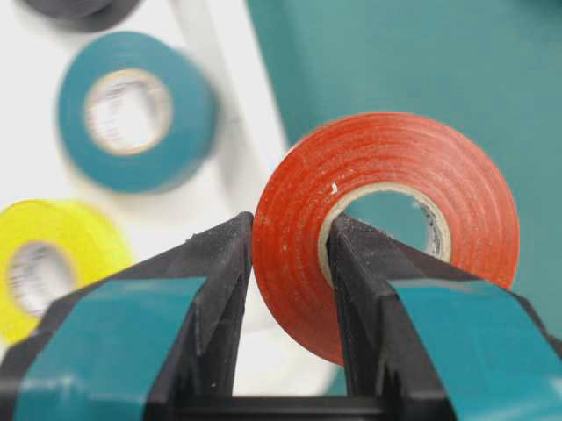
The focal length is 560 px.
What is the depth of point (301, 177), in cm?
14.9
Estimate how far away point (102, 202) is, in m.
0.265
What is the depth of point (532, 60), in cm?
22.2
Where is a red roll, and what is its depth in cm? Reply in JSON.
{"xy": [408, 153], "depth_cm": 14.6}
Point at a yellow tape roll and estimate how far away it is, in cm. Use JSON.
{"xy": [61, 246], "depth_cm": 25.0}
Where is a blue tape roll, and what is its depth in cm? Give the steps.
Pixel: (159, 167)
Opposite edges: (67, 74), (203, 158)
Apparent size = sqrt((203 - 67)**2 + (158 - 74)**2) = 160 px
True size ~ 7.2 cm
Distance from the camera = focal length * true size / apparent size = 560 * 7.2 / 160 = 25.2 cm
